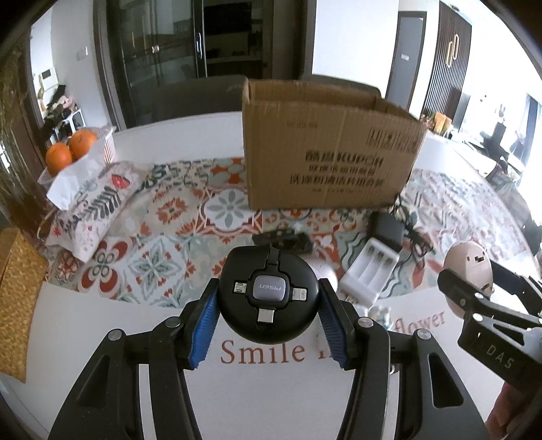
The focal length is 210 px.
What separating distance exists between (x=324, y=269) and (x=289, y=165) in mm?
120

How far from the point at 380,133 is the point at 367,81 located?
1444 millimetres

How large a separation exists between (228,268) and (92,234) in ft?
0.835

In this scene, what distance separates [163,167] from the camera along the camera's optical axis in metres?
0.369

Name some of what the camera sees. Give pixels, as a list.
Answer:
- round black cable hub [267,292]

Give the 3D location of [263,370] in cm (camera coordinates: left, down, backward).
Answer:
(0.5, 13.1, -16.2)

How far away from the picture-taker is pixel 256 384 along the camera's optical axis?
0.153 metres

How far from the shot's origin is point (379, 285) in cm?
20.5

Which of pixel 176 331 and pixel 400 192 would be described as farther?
pixel 400 192

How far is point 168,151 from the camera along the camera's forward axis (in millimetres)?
413

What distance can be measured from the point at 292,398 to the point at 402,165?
29.6 centimetres

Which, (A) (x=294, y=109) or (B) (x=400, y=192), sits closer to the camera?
(A) (x=294, y=109)

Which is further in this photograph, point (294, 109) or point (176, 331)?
point (294, 109)

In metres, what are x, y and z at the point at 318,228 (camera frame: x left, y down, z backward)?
(-0.066, -0.003, -0.272)

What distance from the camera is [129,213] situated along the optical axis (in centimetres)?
28.8

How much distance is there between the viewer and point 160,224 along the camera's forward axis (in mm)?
272

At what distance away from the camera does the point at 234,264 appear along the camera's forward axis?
0.356ft

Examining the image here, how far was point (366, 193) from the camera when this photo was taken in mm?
263
